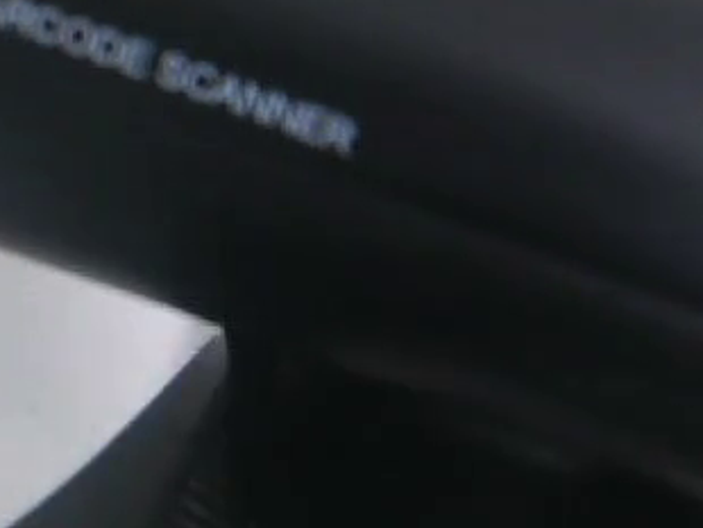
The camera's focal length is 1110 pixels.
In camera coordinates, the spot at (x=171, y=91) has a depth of 69 millimeters.
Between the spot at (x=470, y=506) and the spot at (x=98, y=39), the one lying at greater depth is the spot at (x=470, y=506).
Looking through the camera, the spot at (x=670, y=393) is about 72 millimeters away.
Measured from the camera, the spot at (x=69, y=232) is 77 millimeters away.
